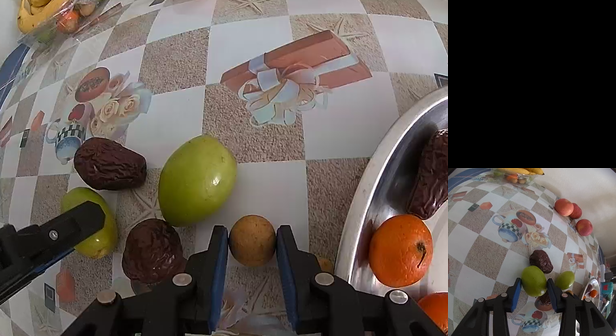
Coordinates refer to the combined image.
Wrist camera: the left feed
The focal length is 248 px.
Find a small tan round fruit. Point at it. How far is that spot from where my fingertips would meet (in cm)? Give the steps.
Where the fingertips would meet: at (251, 237), depth ≈ 12.9 cm
Small tan round fruit: at (253, 240), depth ≈ 11.2 cm
Forward = object depth - fingertip depth = 11.2 - 12.9 = -1.7 cm
Right of the fingertips ≈ 0.1 cm
Down from the fingertips ≈ -0.4 cm
Straight-line distance = √(forward² + right² + down²) = √((-1.7)² + 0.1² + (-0.4)²) = 1.7 cm
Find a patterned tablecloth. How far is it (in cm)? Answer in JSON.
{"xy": [291, 13], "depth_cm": 17.2}
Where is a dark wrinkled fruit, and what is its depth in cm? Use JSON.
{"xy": [440, 173], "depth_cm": 10.1}
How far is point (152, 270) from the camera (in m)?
0.114
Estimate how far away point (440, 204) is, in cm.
10.2
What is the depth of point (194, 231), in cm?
14.2
